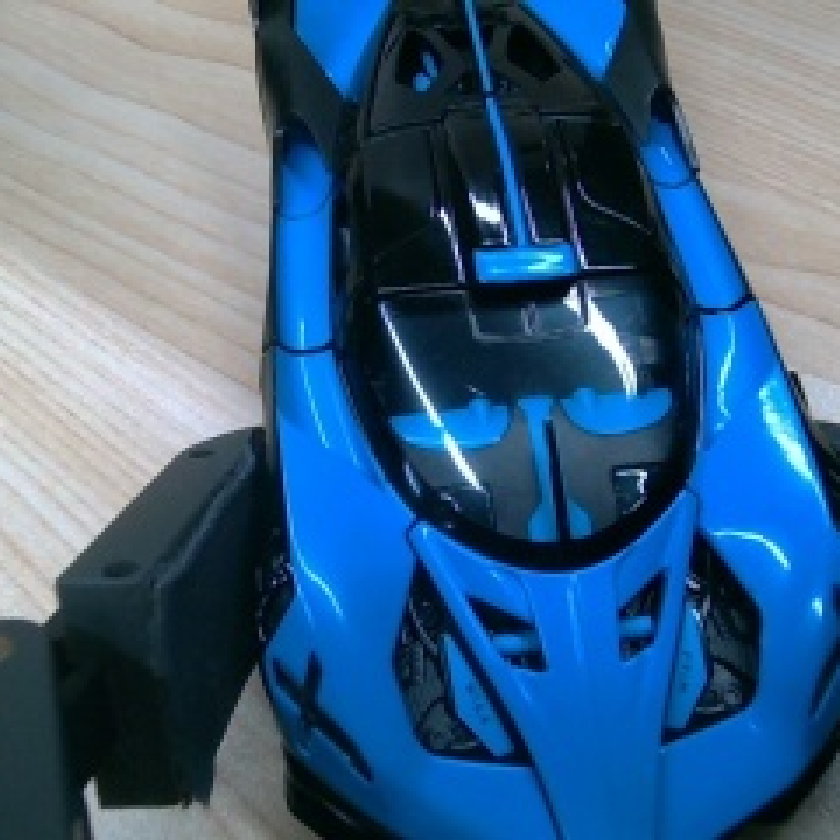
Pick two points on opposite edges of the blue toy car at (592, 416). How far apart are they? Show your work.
True size ≈ 5.6 cm
Opposite edges: (268, 420), (804, 414)
Size in the image = √((804 − 268)² + (420 − 414)²) = 536 px
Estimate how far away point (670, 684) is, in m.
0.068
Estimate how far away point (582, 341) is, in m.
0.079
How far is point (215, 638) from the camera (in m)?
0.071
